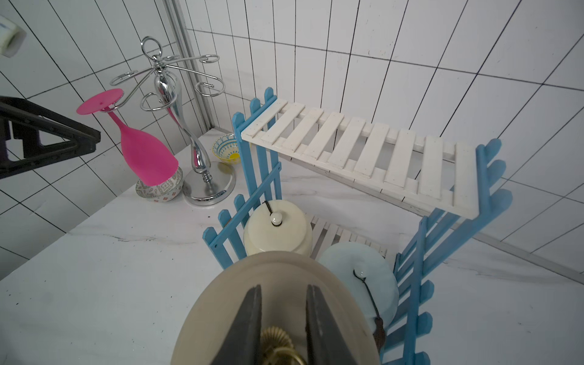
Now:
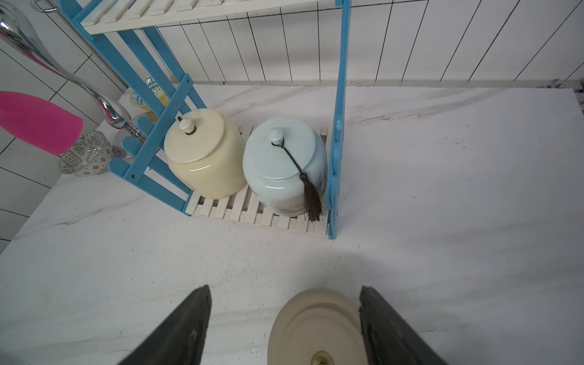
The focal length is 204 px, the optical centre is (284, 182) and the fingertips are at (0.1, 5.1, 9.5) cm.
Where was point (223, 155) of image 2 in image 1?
[297, 254]
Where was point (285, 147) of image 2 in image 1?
[366, 283]
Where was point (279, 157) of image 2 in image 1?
[358, 289]
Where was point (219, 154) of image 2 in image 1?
[295, 253]
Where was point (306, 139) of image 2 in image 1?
[387, 285]
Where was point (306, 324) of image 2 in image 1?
out of view
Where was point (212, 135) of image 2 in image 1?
[295, 235]
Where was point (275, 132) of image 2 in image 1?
[361, 265]
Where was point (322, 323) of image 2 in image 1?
out of view
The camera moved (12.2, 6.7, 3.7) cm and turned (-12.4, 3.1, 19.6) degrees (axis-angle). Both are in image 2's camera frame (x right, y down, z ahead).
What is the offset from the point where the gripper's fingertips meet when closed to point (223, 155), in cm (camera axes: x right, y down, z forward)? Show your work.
Match in image 1: (297, 254)
Lens distortion: small
Without the rotation = (297, 254) rotated by (12.4, -3.1, -19.6) degrees = (301, 202)
Parallax in x = 301 − 223 = 78 px
Pixels from centre = 301 − 284 = 17 px
Depth = (focal length × move right − pixels from centre × move ahead) / parallax = (204 × 12.2 − 17 × 3.7) / 78 = (2488.8 − 62.9) / 78 = 2425.9 / 78 = 31.1 cm
Right of the camera ≈ -9.3 cm
Down from the camera ≈ -3.9 cm
From the fingertips = (right, down, depth) − fingertips = (-9.3, -3.9, 31.1) − (0.1, 5.1, 9.5) = (-9.4, -9.0, 21.6) cm
Between the fingers? no
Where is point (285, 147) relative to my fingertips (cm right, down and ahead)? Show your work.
Match in image 1: (366, 283)
Lens distortion: small
Without the rotation = (366, 283) rotated by (12.4, -3.1, -19.6) degrees = (368, 204)
Parallax in x = 368 − 285 = 83 px
Pixels from centre = 368 − 284 = 84 px
Depth = (focal length × move right − pixels from centre × move ahead) / parallax = (204 × 12.2 − 84 × 3.7) / 83 = (2488.8 − 310.8) / 83 = 2178 / 83 = 26.2 cm
Right of the camera ≈ 0.2 cm
Down from the camera ≈ -4.2 cm
From the fingertips = (right, down, depth) − fingertips = (0.2, -4.2, 26.2) − (0.1, 5.1, 9.5) = (0.1, -9.3, 16.7) cm
Between the fingers? no
